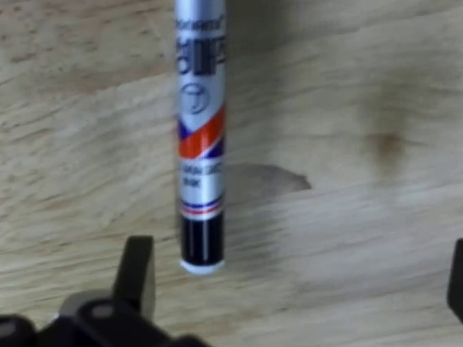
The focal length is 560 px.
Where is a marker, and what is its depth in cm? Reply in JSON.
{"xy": [202, 56], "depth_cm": 15.4}
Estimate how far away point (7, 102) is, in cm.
18.8
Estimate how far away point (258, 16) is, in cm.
17.2
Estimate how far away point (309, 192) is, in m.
0.198
